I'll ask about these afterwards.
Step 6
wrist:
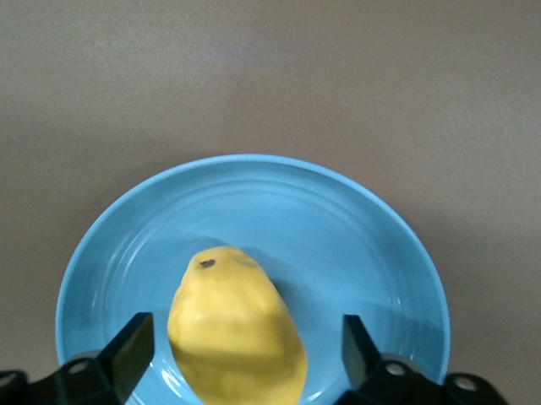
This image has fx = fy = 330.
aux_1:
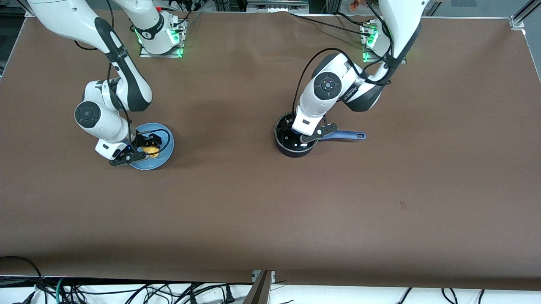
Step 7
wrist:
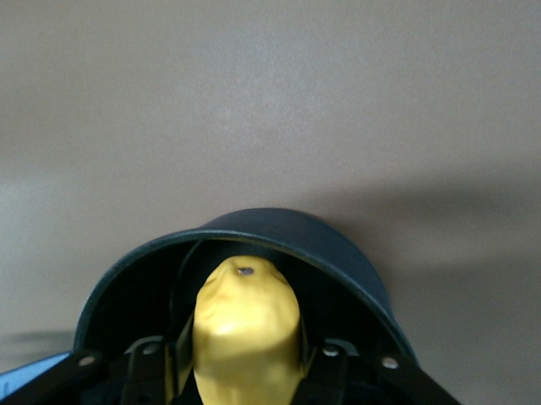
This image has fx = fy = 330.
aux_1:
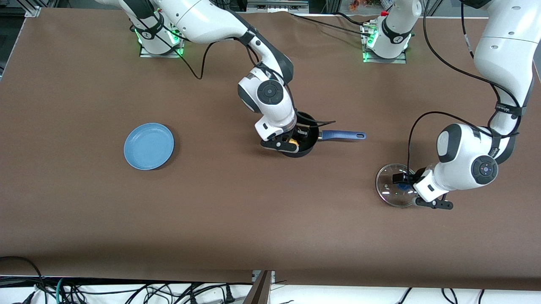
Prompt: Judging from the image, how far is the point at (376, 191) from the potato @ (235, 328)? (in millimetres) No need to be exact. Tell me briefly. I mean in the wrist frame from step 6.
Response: My estimate is 98 millimeters.

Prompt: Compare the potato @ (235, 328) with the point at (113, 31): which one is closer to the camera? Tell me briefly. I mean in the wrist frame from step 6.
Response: It looks like the potato @ (235, 328) is nearer.

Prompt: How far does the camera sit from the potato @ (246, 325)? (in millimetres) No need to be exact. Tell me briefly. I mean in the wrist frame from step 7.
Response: The potato @ (246, 325) sits about 127 millimeters away.

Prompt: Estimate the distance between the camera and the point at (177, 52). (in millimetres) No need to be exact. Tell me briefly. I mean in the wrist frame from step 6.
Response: The depth is 163 millimeters.

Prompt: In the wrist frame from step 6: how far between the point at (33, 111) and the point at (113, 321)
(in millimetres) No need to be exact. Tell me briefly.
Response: About 119 millimeters apart.

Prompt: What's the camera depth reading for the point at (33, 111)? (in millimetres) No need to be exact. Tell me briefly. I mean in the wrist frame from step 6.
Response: It's about 170 millimeters away.

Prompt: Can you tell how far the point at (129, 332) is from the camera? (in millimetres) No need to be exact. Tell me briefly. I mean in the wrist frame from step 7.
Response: 188 millimeters.

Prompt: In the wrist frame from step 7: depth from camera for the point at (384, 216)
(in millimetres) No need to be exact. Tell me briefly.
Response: That's 204 millimeters.

